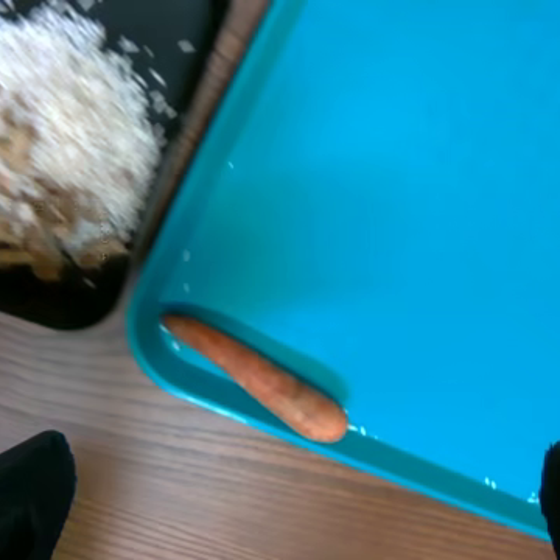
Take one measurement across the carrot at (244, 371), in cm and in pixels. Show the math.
Physical size ≈ 12.1 cm
Endpoints: (164, 320), (344, 435)
Apparent size = √((344 - 164)² + (435 - 320)²) = 214 px
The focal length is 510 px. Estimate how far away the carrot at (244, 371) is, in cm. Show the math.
Distance = focal length × physical size / apparent size = 510 × 12.1 / 214 = 28.8 cm
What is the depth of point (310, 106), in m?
0.263
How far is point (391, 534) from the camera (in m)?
0.354
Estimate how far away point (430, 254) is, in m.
0.297
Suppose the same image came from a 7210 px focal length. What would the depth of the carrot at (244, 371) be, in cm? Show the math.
Distance = focal length × physical size / apparent size = 7210 × 12.1 / 214 = 407.7 cm
